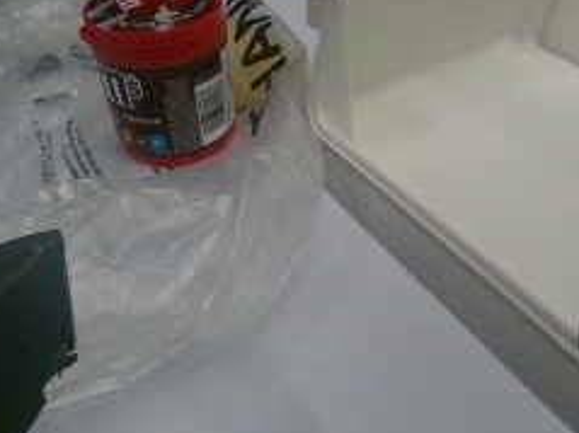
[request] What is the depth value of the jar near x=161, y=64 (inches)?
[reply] 8.9 in
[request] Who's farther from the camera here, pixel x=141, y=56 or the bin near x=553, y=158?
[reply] the bin near x=553, y=158
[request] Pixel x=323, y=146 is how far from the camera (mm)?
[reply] 250 mm
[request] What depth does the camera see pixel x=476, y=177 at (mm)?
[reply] 261 mm
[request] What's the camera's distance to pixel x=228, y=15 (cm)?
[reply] 30.8 cm
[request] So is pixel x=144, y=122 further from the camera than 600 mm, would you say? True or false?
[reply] false
